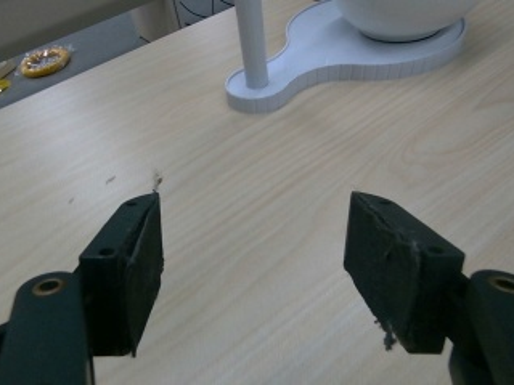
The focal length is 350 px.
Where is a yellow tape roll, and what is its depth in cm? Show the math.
Pixel: (47, 61)
Edges: (19, 68), (69, 56)
Apparent size = √((69 − 19)² + (68 − 56)²) = 51 px
True size ≈ 27.5 cm
Depth = focal length × true size / apparent size = 350 × 27.5 / 51 = 188.7 cm
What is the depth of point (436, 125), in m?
0.268
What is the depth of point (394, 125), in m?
0.274
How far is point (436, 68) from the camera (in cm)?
31.6
